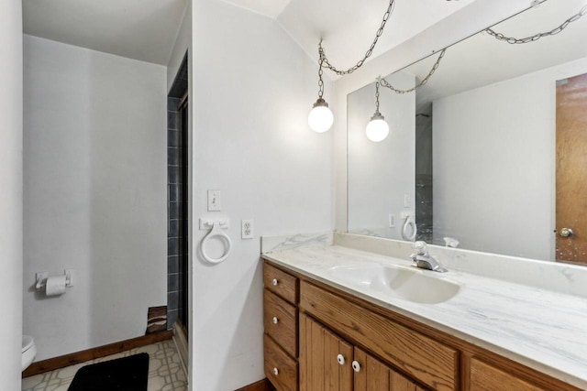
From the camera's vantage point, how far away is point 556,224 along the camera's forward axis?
40.7 inches

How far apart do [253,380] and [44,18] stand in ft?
8.69

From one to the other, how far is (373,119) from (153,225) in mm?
1980

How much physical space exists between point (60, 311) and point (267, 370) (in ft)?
5.35

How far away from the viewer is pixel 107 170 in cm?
219

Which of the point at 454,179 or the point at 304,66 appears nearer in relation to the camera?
the point at 454,179

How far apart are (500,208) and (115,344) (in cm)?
276

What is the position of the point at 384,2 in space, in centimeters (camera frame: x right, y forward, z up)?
(47, 140, 100)

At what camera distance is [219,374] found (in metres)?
1.55

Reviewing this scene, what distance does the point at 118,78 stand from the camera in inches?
87.9

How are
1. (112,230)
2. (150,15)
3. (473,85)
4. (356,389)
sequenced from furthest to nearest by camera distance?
(112,230) → (150,15) → (473,85) → (356,389)

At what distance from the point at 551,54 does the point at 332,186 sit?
1.26 metres

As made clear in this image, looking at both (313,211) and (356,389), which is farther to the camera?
(313,211)

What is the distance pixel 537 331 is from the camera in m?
0.70

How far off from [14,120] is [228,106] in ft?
3.20

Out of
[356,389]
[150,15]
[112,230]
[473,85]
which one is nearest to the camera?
[356,389]

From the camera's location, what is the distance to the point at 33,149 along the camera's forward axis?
1.95 m

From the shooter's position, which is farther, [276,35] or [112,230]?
[112,230]

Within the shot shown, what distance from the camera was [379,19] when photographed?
1479mm

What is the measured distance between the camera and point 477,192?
4.13 ft

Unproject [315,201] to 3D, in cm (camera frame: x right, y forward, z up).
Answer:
(16, 189, -4)

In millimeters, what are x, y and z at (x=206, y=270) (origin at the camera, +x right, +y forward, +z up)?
(-484, 1521, -420)

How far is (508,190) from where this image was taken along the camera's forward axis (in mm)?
1160
